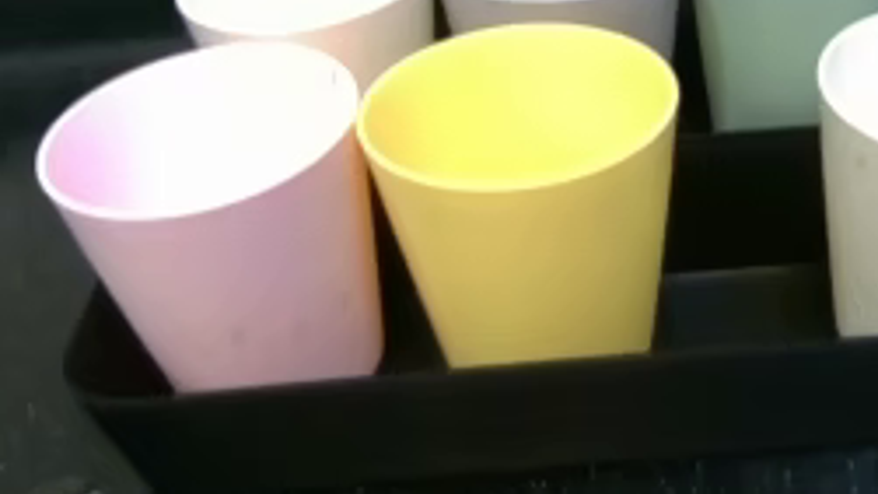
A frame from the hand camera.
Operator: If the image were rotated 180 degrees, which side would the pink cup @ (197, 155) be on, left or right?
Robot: right
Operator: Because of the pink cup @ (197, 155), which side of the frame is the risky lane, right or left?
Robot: left
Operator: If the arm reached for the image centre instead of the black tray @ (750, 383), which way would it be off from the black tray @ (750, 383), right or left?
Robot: left
